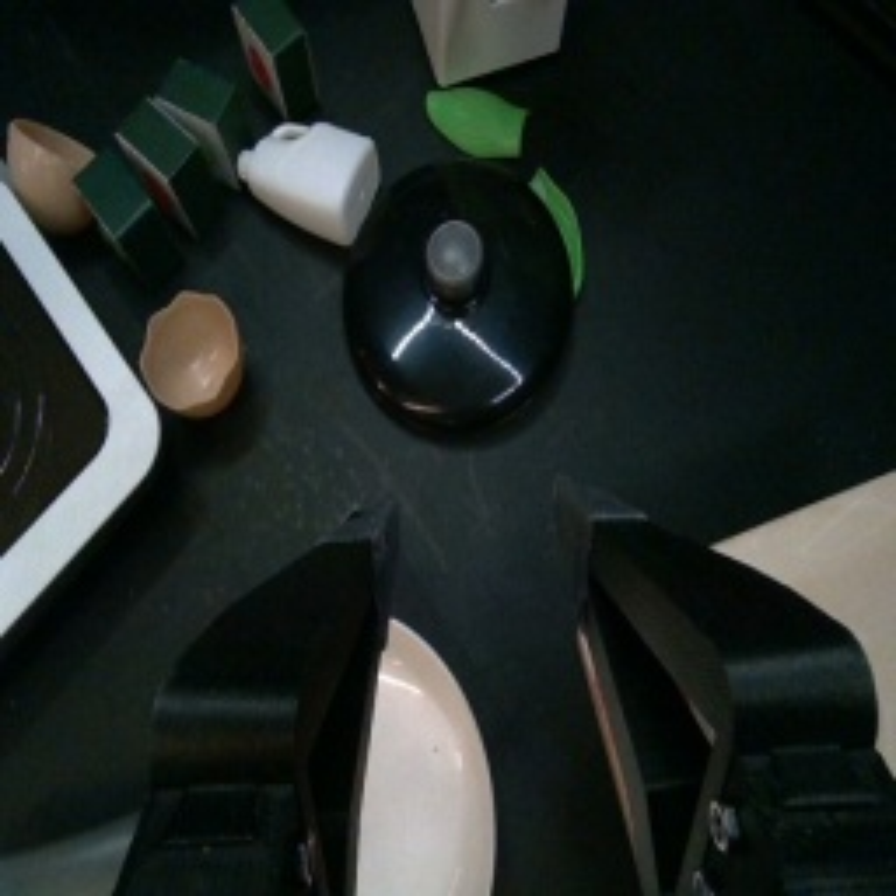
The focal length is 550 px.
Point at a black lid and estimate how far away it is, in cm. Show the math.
Position in the image: (456, 316)
Edge pixels: (365, 251), (559, 349)
Span in the image = sqrt((559 - 365)^2 + (349 - 251)^2) = 217 px
Physical span ≈ 9.8 cm
Depth = focal length * physical span / span in the image = 550 * 9.8 / 217 = 24.8 cm
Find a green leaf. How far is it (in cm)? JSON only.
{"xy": [502, 131], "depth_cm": 29.1}
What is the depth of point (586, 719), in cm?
22.5
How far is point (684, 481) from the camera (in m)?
0.252
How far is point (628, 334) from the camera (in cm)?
27.1
